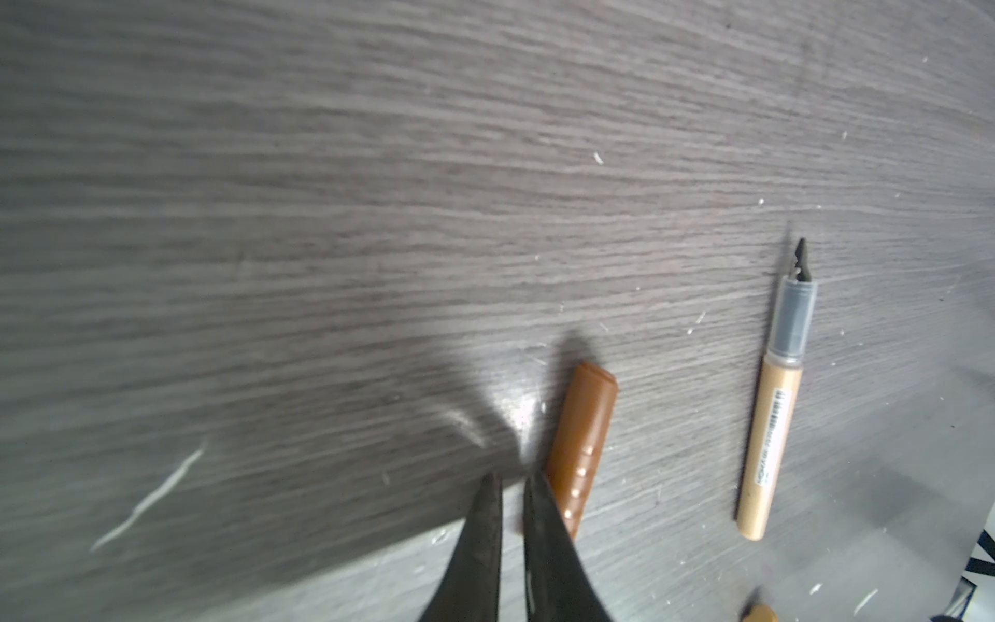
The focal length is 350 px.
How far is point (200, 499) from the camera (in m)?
0.069
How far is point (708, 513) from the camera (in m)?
0.147
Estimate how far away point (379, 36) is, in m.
0.062
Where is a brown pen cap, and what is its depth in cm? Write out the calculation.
Pixel: (584, 431)
Endpoints: (552, 443), (600, 456)
Size in the image = sqrt((600 - 552)^2 + (456 - 443)^2) = 50 px
True size: about 1.3 cm
Distance from the camera = focal length * true size / size in the image = 350 * 1.3 / 50 = 9.1 cm
